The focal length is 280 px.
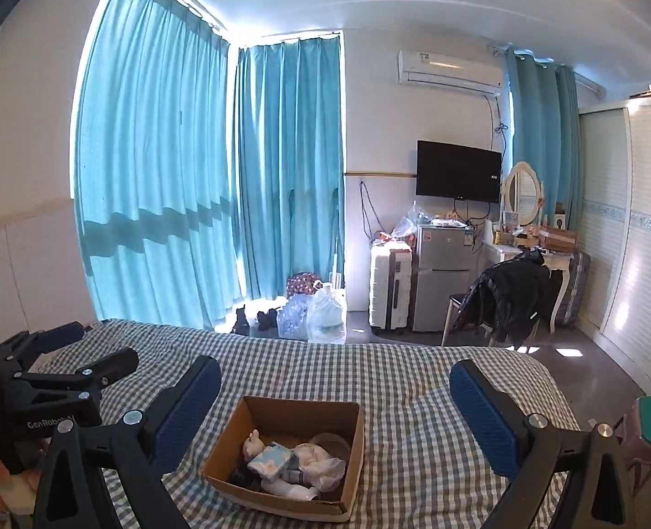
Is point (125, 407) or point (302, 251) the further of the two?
point (302, 251)

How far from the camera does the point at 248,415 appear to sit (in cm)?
45.9

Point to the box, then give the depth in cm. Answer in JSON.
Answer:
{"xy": [290, 410], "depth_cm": 45.0}

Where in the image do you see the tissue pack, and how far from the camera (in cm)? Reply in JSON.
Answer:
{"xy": [271, 461], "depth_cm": 37.4}

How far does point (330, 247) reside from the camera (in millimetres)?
2451

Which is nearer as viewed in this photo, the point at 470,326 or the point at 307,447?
the point at 307,447

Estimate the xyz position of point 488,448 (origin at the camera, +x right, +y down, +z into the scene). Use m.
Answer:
(0.053, 0.060, 0.066)

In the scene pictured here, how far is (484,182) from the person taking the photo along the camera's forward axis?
6.364ft

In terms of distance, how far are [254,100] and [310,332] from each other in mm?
1973

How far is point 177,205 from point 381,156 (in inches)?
59.84

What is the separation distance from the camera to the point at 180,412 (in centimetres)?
7.1

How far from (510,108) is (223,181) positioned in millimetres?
2522

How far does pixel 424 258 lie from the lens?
1.855m

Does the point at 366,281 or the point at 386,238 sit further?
the point at 366,281

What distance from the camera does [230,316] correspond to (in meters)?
2.181

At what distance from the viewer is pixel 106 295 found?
96.8cm

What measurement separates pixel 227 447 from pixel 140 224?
1.226 meters

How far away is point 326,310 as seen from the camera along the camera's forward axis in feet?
5.887

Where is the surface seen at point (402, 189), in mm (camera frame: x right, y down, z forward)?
(607, -596, 2117)
